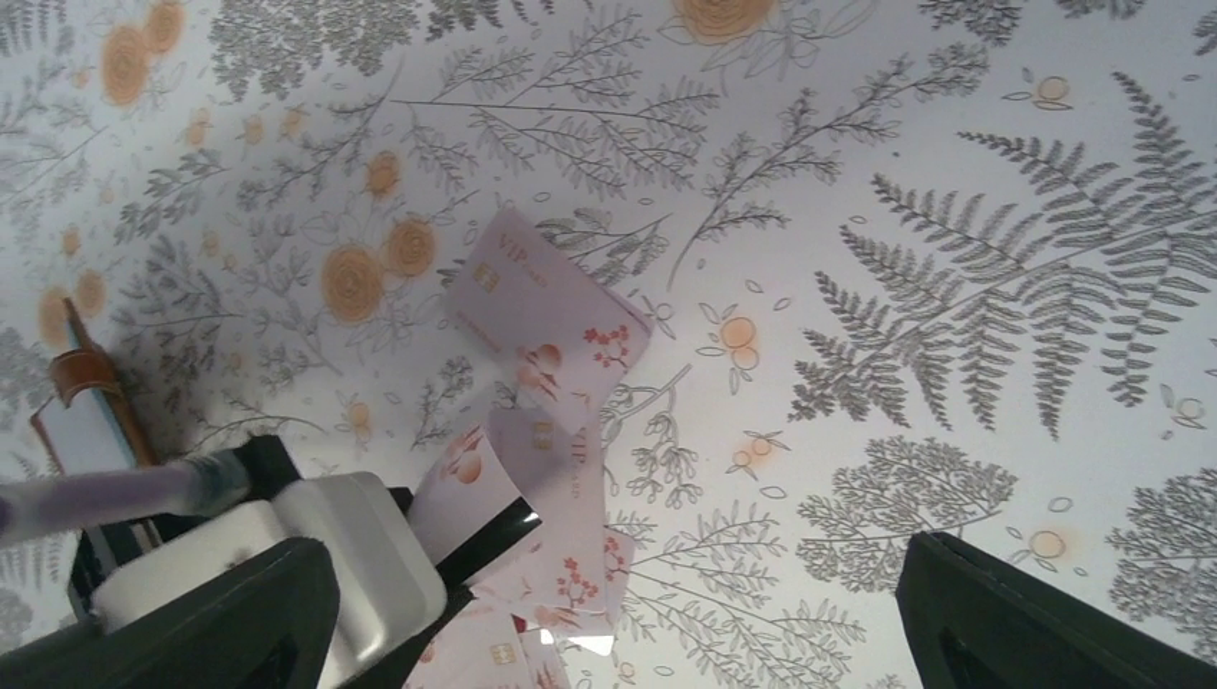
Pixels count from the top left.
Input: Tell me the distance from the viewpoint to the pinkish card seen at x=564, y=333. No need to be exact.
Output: Estimated at 26 centimeters.
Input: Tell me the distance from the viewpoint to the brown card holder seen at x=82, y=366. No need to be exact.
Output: Estimated at 30 centimeters.
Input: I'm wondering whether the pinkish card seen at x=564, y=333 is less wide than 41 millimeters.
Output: nope
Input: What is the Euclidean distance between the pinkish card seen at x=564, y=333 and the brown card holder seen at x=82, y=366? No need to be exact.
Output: Best guess: 25 centimeters.
